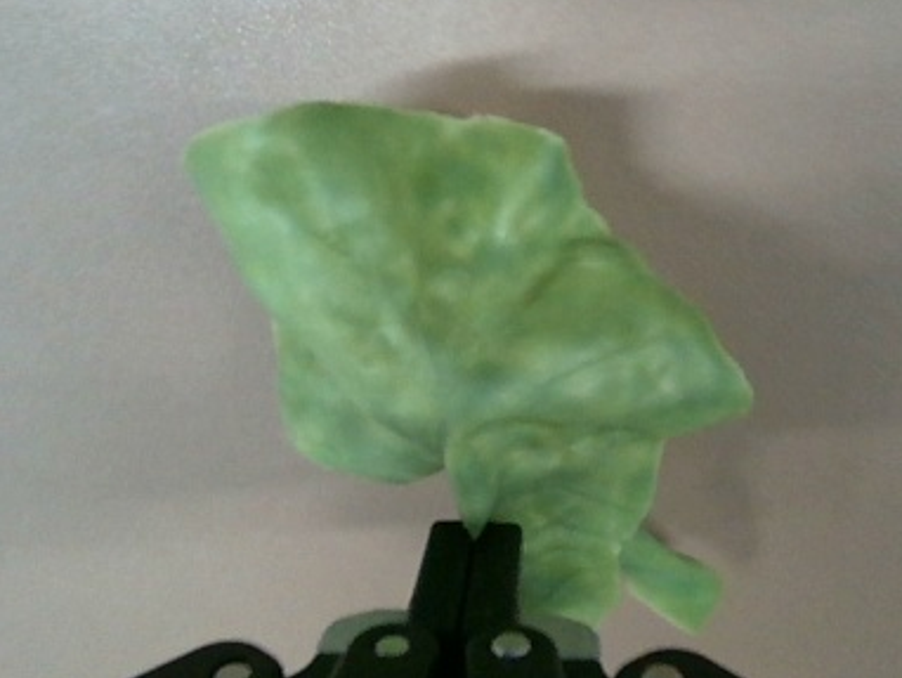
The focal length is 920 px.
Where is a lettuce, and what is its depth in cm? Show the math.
Pixel: (468, 329)
Edge pixels: (339, 469), (620, 242)
Apparent span = sqrt((620 - 339)^2 + (469 - 242)^2) = 361 px
Actual span: about 6.5 cm
Depth = focal length * actual span / apparent span = 920 * 6.5 / 361 = 16.6 cm
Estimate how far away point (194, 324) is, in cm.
21.3
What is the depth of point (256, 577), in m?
0.236
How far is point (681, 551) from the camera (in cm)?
22.3
